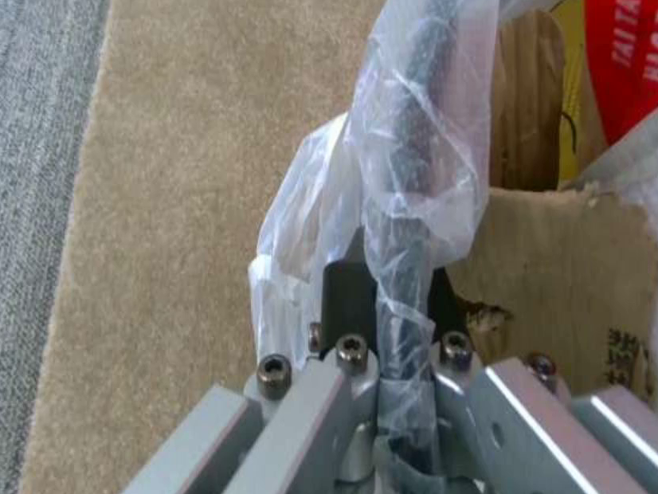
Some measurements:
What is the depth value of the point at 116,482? 0.32 metres
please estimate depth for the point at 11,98 0.44 metres
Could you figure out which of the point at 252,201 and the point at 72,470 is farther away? the point at 252,201
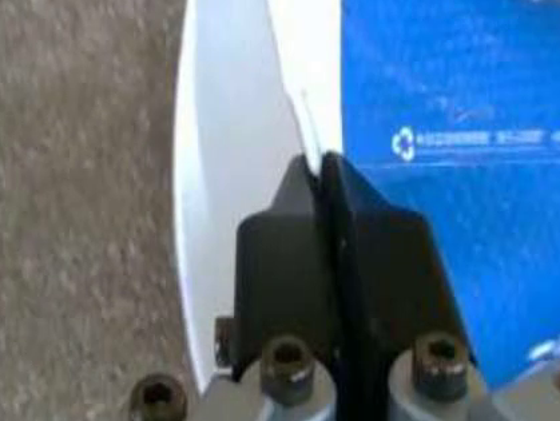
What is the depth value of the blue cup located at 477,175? 0.14 metres
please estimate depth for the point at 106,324 0.19 metres
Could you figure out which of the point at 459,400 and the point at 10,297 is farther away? the point at 10,297
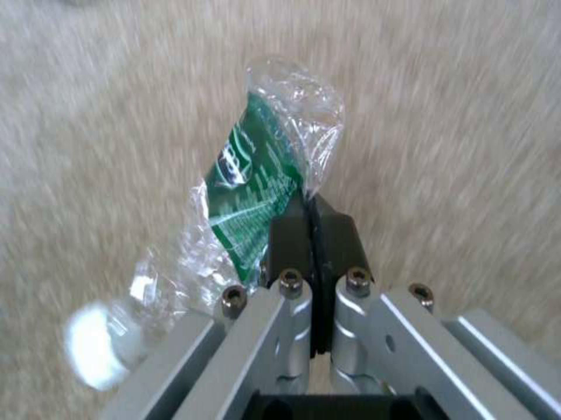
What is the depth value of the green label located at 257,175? 0.15 metres
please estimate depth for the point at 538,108 0.19 metres
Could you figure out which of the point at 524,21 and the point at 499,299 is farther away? the point at 524,21
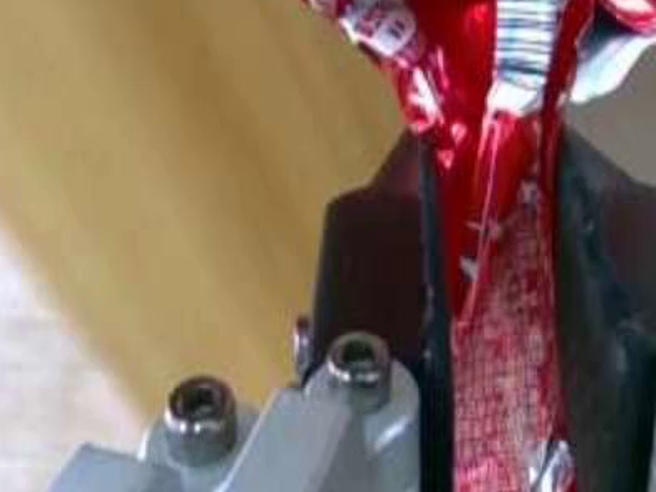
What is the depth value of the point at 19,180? 0.36 metres
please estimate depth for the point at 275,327 0.52 metres
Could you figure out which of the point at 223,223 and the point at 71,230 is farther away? the point at 223,223
